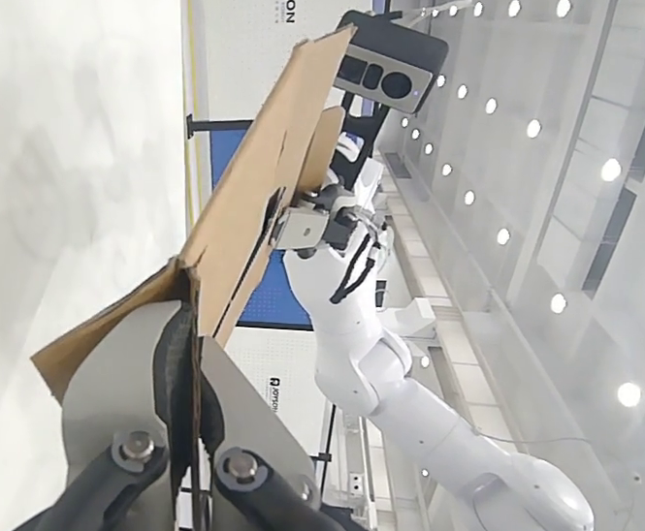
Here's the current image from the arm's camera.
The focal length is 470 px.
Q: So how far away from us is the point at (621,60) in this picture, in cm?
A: 487.7
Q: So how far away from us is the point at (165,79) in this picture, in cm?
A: 55.0
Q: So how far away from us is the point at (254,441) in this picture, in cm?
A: 9.0
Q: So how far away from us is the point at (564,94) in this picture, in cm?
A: 548.7
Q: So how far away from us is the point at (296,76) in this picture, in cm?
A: 14.6
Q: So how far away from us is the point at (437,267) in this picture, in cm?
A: 685.6
